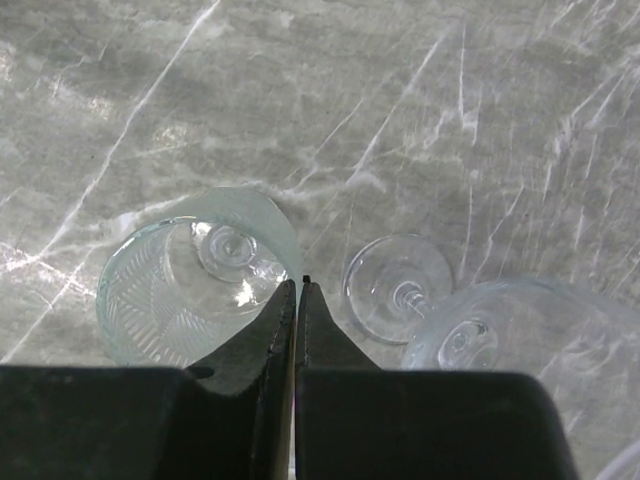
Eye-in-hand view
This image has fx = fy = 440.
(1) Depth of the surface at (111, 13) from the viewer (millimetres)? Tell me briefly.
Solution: The distance between the lens and the surface at (111, 13) is 230 millimetres.
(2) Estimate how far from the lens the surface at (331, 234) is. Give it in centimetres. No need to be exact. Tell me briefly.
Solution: Measured from the camera, the surface at (331, 234) is 26 centimetres away.
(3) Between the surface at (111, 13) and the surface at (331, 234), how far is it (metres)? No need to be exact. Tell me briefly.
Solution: The surface at (331, 234) and the surface at (111, 13) sit about 0.17 metres from each other.
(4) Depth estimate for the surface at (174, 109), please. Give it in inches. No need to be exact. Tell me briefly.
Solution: Measured from the camera, the surface at (174, 109) is 9 inches away.
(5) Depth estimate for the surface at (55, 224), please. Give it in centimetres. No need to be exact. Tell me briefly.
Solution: The depth of the surface at (55, 224) is 24 centimetres.
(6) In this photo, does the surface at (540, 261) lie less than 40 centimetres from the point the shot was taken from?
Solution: yes
